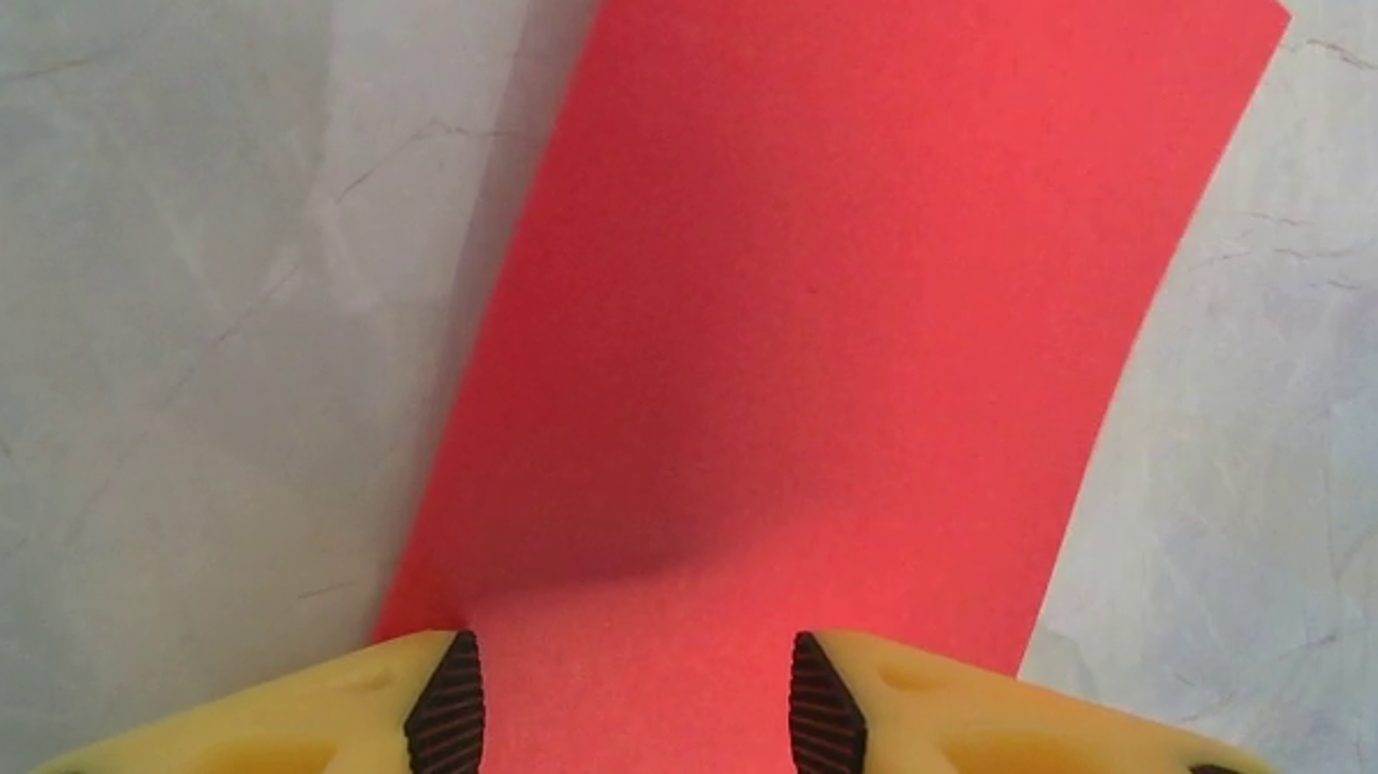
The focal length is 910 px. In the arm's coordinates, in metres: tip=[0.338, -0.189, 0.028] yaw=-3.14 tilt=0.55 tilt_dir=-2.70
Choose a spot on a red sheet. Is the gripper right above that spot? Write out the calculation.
Red sheet: pixel (826, 241)
Where the gripper would land: (593, 633)
Error right in the image ~ 0.028 m
Error up in the image ~ 0.042 m
Image right, in the arm's axes = (cos(yaw), sin(yaw)) = (cos(-3.14), sin(-3.14)) = (-1.000, -0.002)
Image up, in the arm's axes = (-sin(yaw), cos(yaw)) = (0.002, -1.000)
Move = error right * image right + error up * image up = 0.028 * (-1.000, -0.002) + 0.042 * (0.002, -1.000) = (-0.028, -0.042) m
Target = tip + move = (0.338, -0.189) + (-0.028, -0.042) = (0.310, -0.231) m
Length of the move = sqrt((-0.028)**2 + (-0.042)**2) = 0.050 m
Lined up (within 0.02 m)? 0.050 >= 0.02, so no
